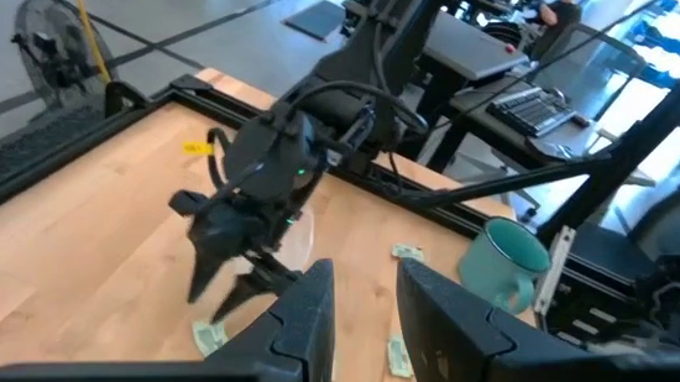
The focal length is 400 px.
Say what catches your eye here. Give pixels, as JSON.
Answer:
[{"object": "teal mug", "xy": [506, 252]}]

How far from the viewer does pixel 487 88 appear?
3.974 ft

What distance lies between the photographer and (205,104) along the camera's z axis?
2.407 ft

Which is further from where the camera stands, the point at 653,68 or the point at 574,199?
the point at 653,68

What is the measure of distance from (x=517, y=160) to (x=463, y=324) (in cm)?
106.2

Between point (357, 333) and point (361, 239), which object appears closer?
point (357, 333)

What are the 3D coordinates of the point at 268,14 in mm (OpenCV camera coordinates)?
(-677, -1674, 3802)

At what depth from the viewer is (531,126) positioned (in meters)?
1.055

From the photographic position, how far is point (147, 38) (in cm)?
263.0

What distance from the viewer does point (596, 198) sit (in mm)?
646

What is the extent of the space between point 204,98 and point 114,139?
20.5 cm

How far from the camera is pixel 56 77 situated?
150.8cm

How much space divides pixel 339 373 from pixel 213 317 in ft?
0.510

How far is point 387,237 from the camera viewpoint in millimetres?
657

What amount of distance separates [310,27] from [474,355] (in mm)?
4166

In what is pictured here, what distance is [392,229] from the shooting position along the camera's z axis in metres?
0.680

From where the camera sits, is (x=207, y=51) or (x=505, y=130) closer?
(x=505, y=130)

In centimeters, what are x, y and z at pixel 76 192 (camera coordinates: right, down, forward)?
(-33.7, 0.2, 49.5)
